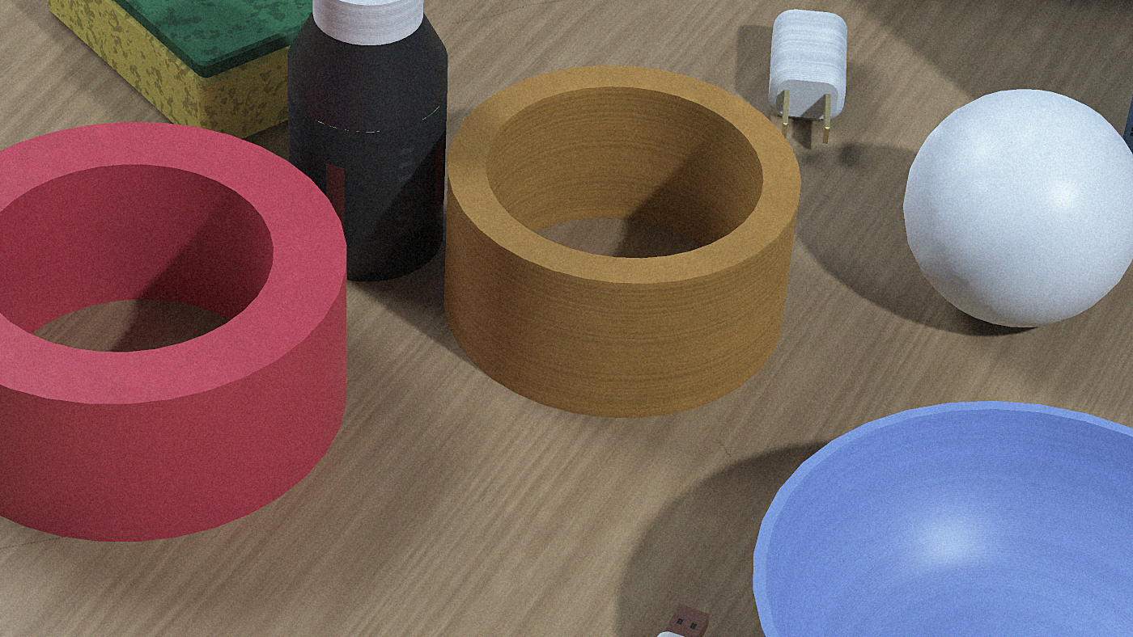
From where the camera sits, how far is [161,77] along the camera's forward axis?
0.814 m

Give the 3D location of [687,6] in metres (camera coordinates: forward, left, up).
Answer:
(0.885, -0.040, 0.102)

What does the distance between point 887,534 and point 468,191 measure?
14.6 centimetres

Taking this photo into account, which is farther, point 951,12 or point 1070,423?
point 951,12

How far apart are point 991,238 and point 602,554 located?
0.138 m

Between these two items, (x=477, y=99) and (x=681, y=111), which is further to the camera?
(x=477, y=99)

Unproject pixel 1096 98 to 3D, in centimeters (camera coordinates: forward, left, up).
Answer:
(85.8, -16.8, 7.0)

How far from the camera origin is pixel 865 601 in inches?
26.61

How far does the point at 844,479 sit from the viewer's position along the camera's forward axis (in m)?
0.676

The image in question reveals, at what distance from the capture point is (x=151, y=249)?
74.9cm

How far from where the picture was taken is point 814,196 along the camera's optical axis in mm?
812

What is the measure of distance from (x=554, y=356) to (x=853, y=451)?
0.093 meters

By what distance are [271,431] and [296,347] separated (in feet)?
0.080

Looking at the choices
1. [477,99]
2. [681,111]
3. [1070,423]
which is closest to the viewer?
[1070,423]

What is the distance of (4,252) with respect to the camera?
0.720 meters

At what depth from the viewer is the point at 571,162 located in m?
0.783

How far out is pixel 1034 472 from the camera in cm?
69.0

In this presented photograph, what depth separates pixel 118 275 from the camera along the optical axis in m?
0.754

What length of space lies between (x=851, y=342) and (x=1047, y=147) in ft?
0.261

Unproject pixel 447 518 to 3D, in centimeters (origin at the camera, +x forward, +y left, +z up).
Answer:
(70.3, 3.1, -5.2)

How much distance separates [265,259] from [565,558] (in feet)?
0.377

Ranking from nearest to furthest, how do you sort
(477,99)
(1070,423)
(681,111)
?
(1070,423), (681,111), (477,99)
